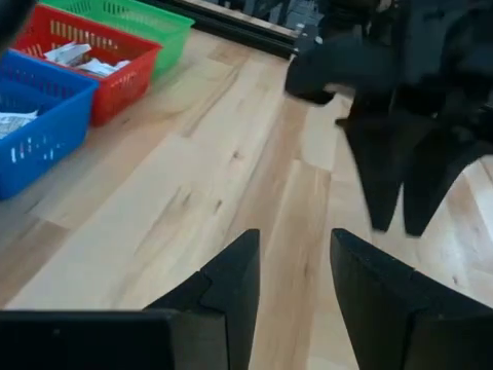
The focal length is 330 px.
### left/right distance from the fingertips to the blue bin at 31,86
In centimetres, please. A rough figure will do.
left 22

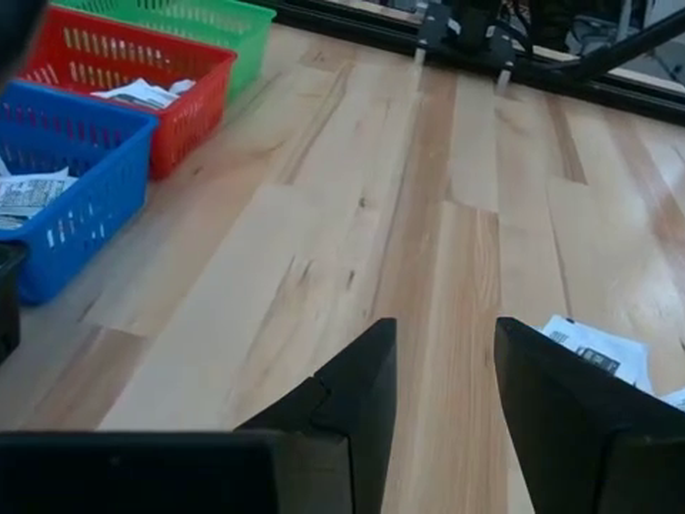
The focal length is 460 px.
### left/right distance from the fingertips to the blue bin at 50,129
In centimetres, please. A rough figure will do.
left 22

